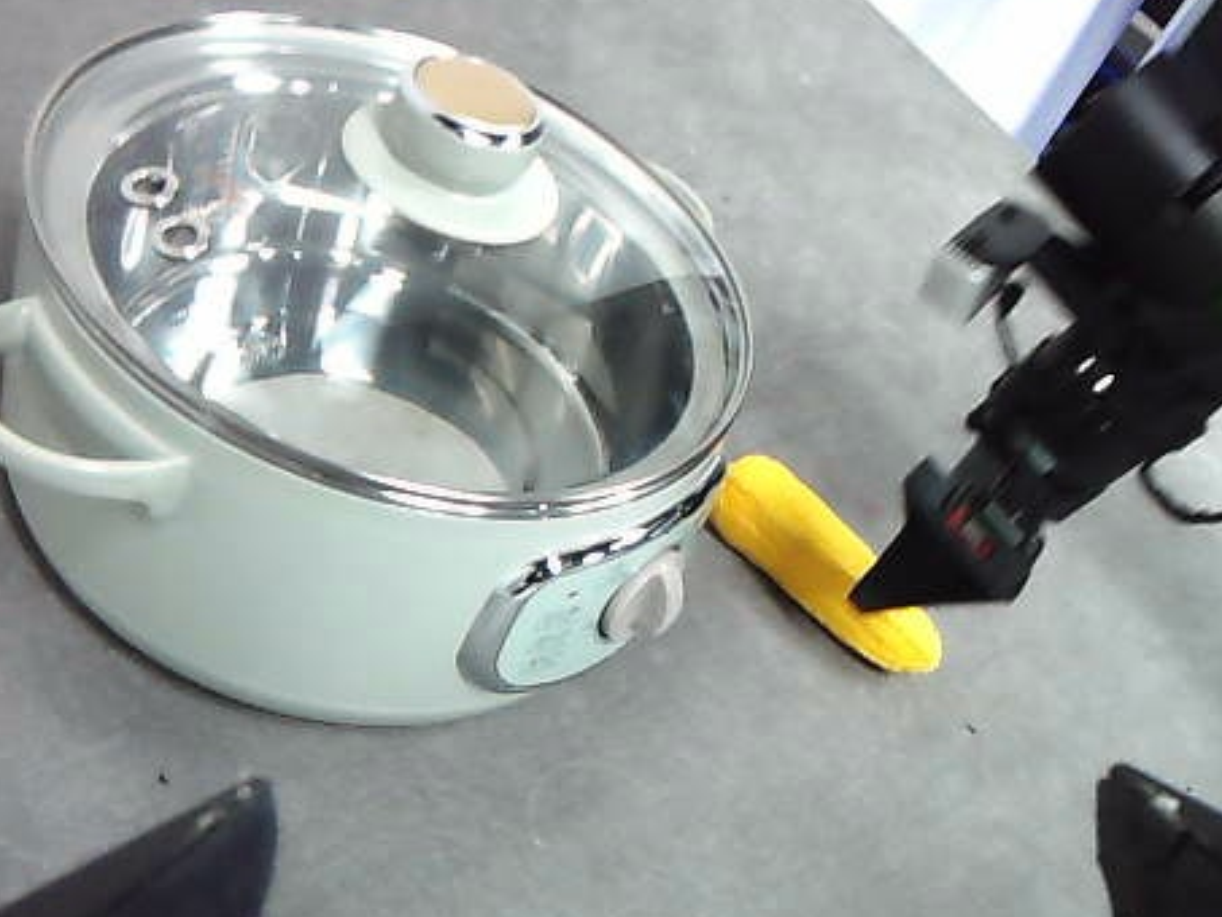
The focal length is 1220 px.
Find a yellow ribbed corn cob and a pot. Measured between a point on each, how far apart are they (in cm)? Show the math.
Yellow ribbed corn cob: at (767, 516), depth ~ 56.6 cm
Pot: at (379, 360), depth ~ 52.7 cm
Difference across the image ~ 18.2 cm
Depth difference = 56.6 - 52.7 = 3.9 cm
Total distance = sqrt(difference across the image**2 + depth difference**2) = sqrt(18.2**2 + 3.9**2) = 18.6 cm
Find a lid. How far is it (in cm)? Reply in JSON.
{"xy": [551, 335], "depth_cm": 51.6}
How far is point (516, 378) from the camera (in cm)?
52.6
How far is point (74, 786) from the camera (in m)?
0.394
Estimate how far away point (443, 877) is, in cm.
42.4
